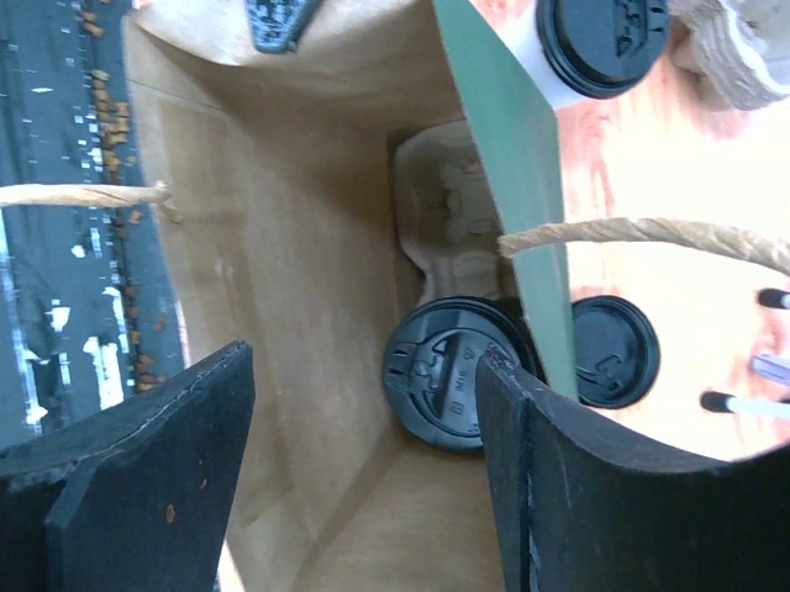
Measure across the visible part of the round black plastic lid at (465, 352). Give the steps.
True span ≈ 8.4 cm
Endpoints: (408, 428), (500, 307)
Apparent span = √((500 - 408)² + (428 - 307)²) = 152 px
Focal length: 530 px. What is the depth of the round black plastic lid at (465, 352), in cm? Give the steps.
Distance = focal length × true span / apparent span = 530 × 8.4 / 152 = 29.3 cm
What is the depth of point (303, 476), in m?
0.24
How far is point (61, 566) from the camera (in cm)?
6.4
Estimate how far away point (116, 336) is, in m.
0.36
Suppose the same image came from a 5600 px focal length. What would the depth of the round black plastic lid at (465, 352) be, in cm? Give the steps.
Distance = focal length × true span / apparent span = 5600 × 8.4 / 152 = 309.5 cm
